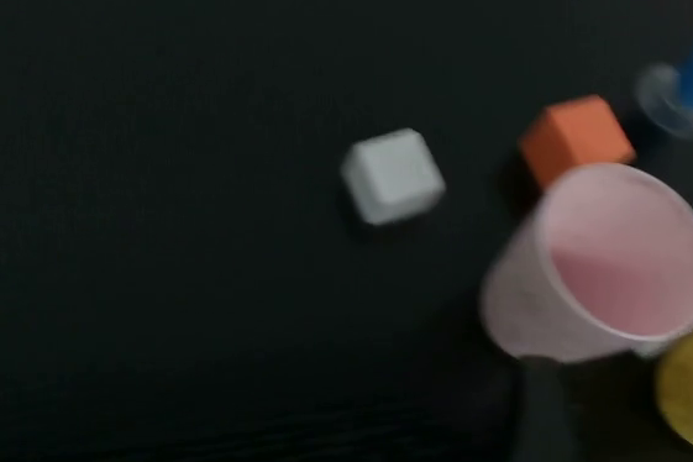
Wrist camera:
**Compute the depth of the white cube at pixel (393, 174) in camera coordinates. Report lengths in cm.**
37.1 cm

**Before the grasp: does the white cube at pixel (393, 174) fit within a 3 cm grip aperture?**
no

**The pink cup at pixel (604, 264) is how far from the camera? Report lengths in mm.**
348 mm

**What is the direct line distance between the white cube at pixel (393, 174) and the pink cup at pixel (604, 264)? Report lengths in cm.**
10.9 cm

